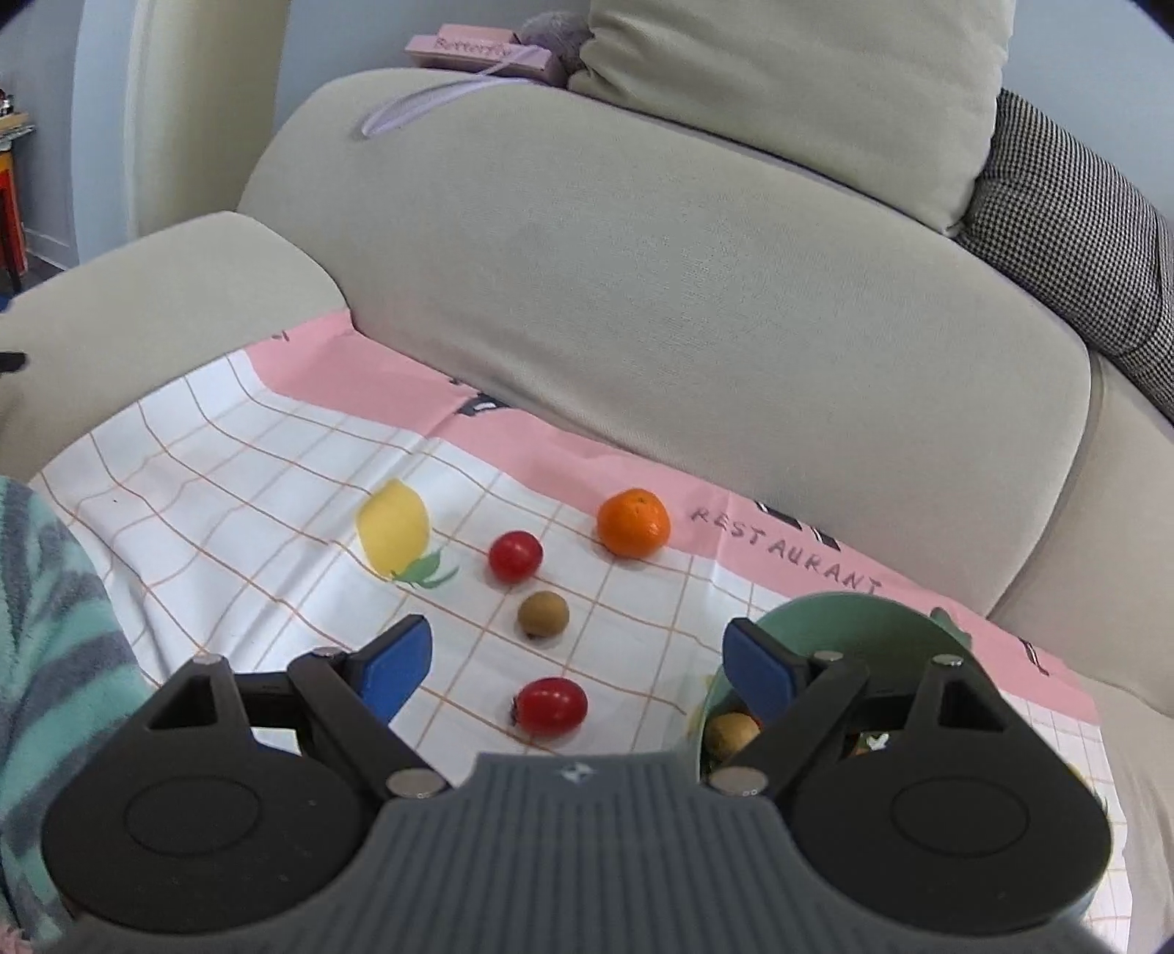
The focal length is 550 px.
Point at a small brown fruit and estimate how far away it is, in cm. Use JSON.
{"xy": [544, 614], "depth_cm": 29.2}
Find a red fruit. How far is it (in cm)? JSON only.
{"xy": [552, 707], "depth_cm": 25.0}
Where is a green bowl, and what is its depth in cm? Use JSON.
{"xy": [886, 634], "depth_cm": 26.1}
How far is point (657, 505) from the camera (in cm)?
35.2
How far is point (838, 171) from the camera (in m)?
0.405
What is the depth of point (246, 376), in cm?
40.6
